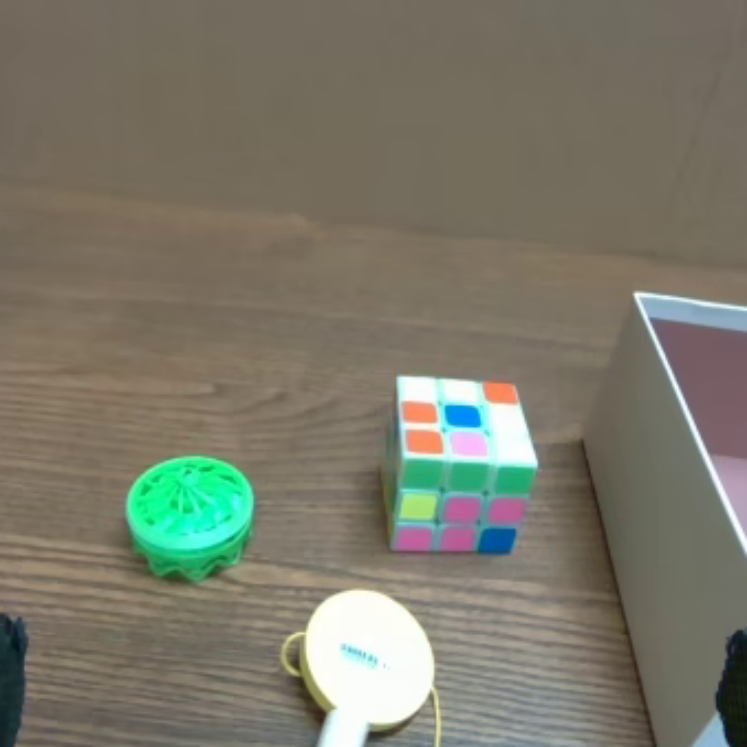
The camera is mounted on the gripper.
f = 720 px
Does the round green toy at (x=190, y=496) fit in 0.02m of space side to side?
No
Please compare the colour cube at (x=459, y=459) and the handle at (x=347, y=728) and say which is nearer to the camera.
The handle
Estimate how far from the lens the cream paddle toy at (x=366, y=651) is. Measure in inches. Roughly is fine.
~10in
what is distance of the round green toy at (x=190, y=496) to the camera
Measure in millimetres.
~299mm
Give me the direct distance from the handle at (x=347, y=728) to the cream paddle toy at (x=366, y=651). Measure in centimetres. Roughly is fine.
~3cm
